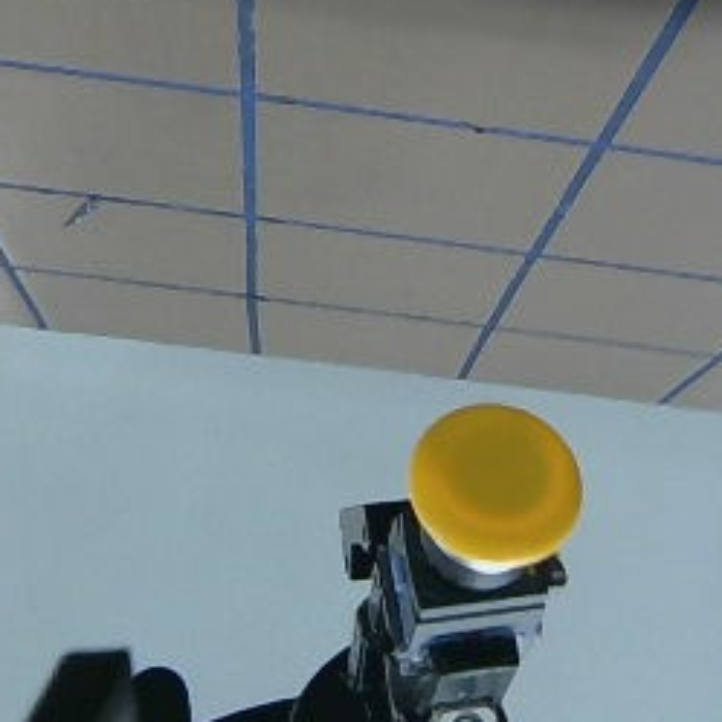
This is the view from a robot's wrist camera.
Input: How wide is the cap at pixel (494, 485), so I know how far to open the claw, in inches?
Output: I'd estimate 1.8 in.
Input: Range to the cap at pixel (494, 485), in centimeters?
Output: That's 36.5 cm.
